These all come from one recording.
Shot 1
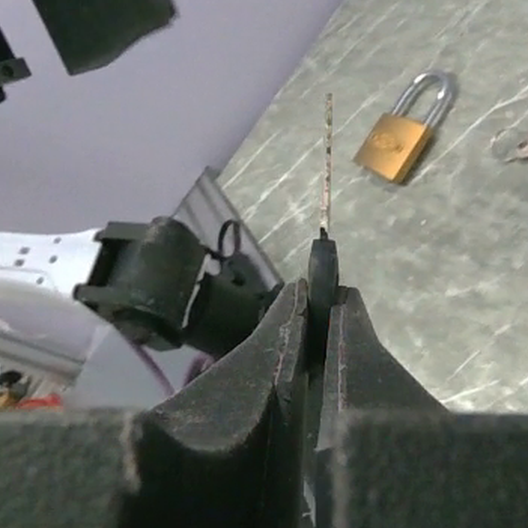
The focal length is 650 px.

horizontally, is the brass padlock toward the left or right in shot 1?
Right.
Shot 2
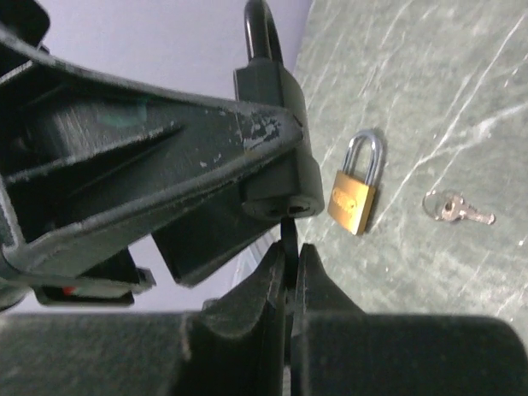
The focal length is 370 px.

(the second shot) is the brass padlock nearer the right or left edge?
Right.
